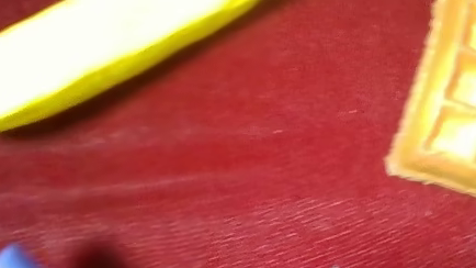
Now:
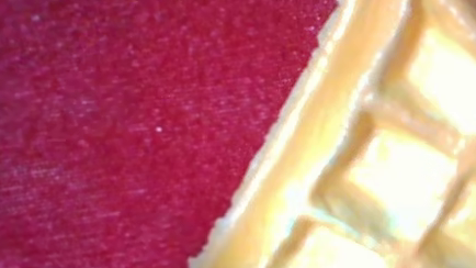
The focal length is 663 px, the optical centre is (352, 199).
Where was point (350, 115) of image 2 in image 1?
[453, 57]
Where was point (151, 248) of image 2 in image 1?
[358, 170]
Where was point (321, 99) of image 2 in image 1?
[437, 58]
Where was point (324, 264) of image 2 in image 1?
[454, 127]
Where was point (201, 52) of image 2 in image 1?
[368, 69]
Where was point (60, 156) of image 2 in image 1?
[310, 131]
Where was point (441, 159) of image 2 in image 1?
out of view
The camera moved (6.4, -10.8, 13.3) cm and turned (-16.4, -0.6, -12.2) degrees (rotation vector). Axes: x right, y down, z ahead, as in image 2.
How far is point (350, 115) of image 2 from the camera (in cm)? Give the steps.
Match in image 1: (453, 57)
Lens distortion: small
With the camera's turn undone = (453, 57) rotated by (16.4, 0.6, 12.2) degrees = (524, -130)
Shift in y = -130 - 115 = -245 px
Pixels from centre = -130 - 199 = -329 px
Depth = (focal length · move down - pixels from centre · move ahead) / shift = (663 · (-10.8) - (-329) · 13.3) / (-245) = (-7160.4 - (-4375.7)) / (-245) = -2784.7 / (-245) = 11.4 cm
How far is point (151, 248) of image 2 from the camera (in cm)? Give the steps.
Match in image 1: (358, 170)
Lens distortion: small
With the camera's turn undone = (358, 170) rotated by (16.4, 0.6, 12.2) degrees = (393, -24)
Shift in y = -24 - 248 = -272 px
Pixels from centre = -24 - 199 = -223 px
Depth = (focal length · move down - pixels from centre · move ahead) / shift = (663 · (-10.8) - (-223) · 13.3) / (-272) = (-7160.4 - (-2965.9)) / (-272) = -4194.5 / (-272) = 15.4 cm
